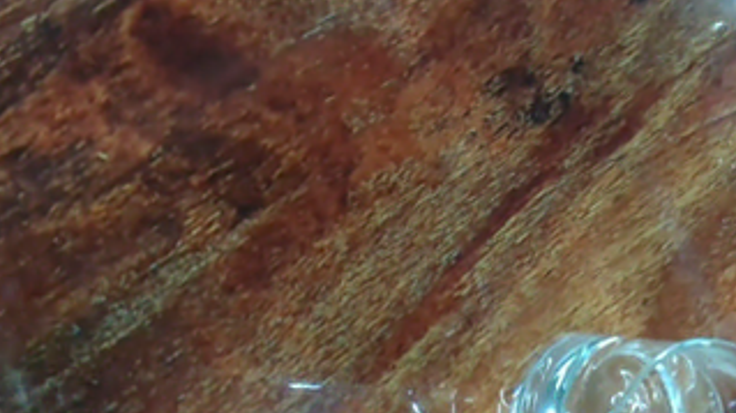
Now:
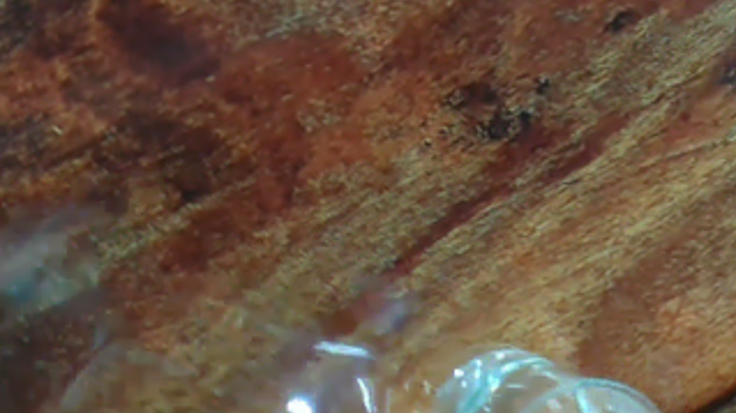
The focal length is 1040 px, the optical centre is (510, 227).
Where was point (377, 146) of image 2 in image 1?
[424, 141]
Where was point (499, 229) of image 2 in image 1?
[554, 214]
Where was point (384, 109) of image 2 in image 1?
[427, 102]
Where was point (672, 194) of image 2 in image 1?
[715, 161]
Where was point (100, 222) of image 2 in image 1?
[157, 248]
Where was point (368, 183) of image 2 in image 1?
[420, 179]
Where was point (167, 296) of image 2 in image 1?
[234, 318]
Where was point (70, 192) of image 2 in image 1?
[122, 219]
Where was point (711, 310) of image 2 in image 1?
out of view
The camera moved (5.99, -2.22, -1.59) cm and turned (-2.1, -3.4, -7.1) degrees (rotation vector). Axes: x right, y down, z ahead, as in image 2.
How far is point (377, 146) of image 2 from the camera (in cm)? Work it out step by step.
Same point in image 1: (424, 141)
Lens distortion: small
Without the rotation = (424, 141) rotated by (2.1, 3.4, 7.1) degrees = (499, 97)
Disparity in x = 499 - 377 = 122 px
Pixels from centre = 499 - 510 = -11 px
Depth = (focal length * move right - pixels from centre * move ahead) / disparity = (1040 * 5.99 - (-11) * (-1.59)) / 122 = (6229.6 - 17.49) / 122 = 6212.11 / 122 = 50.9 cm
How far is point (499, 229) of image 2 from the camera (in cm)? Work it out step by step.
Same point in image 1: (554, 214)
Lens distortion: small
Without the rotation = (554, 214) rotated by (2.1, 3.4, 7.1) degrees = (620, 185)
Disparity in x = 620 - 499 = 121 px
Pixels from centre = 620 - 510 = 110 px
Depth = (focal length * move right - pixels from centre * move ahead) / disparity = (1040 * 5.99 - 110 * (-1.59)) / 121 = (6229.6 - (-174.9)) / 121 = 6404.5 / 121 = 52.9 cm
